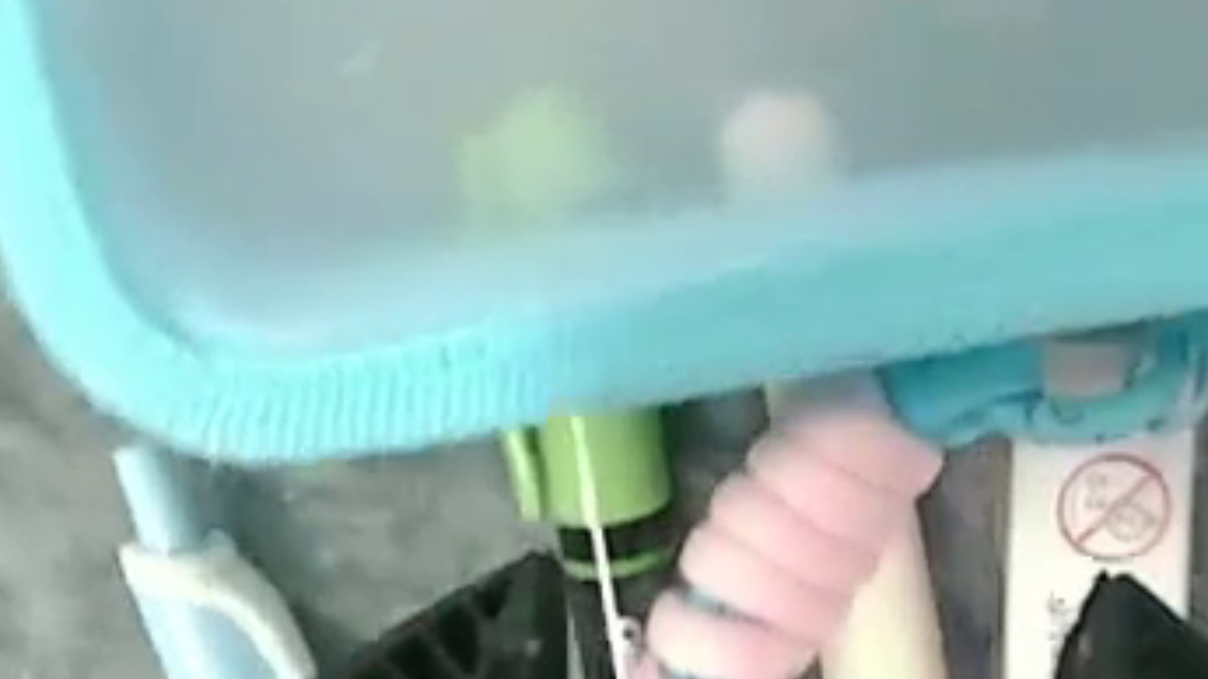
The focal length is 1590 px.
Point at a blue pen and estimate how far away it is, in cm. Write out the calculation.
Location: (225, 603)
Edges: (141, 611), (255, 566)
Span in pixels = √((255 − 141)² + (611 − 566)²) = 123 px
True span ≈ 1.3 cm
Depth = focal length × true span / span in pixels = 1590 × 1.3 / 123 = 16.8 cm
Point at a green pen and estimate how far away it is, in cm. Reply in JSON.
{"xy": [589, 470], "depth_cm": 15.4}
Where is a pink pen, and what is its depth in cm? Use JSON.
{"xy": [768, 519], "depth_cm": 15.2}
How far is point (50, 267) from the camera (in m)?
0.137
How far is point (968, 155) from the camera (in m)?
0.145
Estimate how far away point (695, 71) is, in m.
0.146
